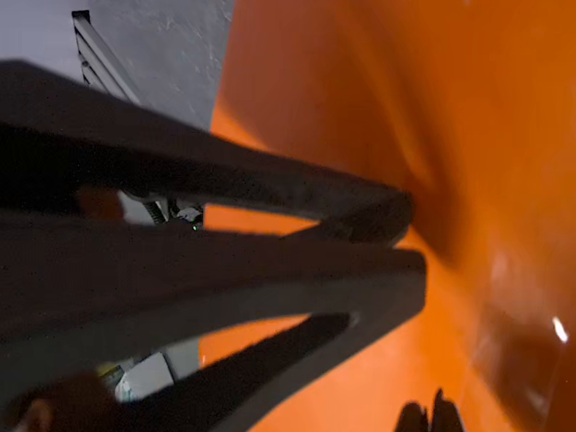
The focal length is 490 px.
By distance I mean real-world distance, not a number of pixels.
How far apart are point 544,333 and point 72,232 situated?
74 millimetres

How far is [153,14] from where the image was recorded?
41.3 cm

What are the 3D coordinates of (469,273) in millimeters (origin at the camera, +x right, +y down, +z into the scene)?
(36, 11, 93)

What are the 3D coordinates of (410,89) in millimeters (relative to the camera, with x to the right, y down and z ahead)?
(23, -22, 89)

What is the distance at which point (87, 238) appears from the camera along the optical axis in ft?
0.256

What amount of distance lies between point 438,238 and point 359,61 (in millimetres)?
38

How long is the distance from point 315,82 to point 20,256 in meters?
0.065

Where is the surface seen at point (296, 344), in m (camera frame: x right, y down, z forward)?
(0.003, 0.022, 0.099)

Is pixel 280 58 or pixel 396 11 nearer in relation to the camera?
pixel 396 11

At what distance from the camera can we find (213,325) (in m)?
0.080

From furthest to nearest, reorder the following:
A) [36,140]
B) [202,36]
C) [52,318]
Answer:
1. [202,36]
2. [36,140]
3. [52,318]

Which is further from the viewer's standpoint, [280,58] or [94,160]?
[280,58]

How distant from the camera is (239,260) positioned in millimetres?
81

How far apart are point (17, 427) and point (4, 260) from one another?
0.84 inches

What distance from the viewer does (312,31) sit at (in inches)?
4.28

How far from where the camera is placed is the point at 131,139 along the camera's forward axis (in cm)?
9.5

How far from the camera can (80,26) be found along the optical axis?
0.605m

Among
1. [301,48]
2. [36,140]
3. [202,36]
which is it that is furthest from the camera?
[202,36]

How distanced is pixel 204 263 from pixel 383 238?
1.71 inches

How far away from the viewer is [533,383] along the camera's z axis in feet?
0.282

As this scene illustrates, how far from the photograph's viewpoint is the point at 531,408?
8.9cm

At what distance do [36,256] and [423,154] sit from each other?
61mm

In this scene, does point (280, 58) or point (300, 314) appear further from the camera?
point (280, 58)
